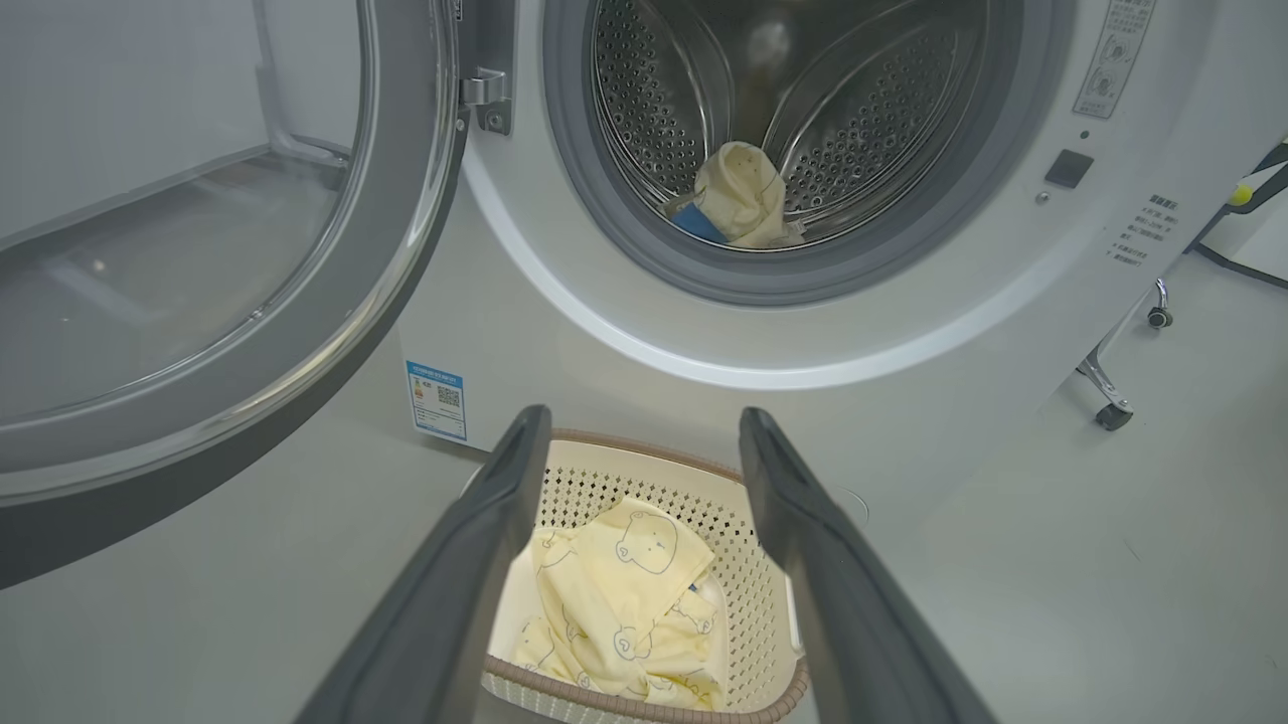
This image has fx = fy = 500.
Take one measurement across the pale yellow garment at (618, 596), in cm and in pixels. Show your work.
Real span ≈ 18.6 cm
Edges: (537, 583), (717, 613)
Span in pixels = sqrt((717 - 537)^2 + (613 - 583)^2) = 182 px
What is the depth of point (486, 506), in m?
0.078
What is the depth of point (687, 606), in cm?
50.3
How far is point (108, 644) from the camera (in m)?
0.399
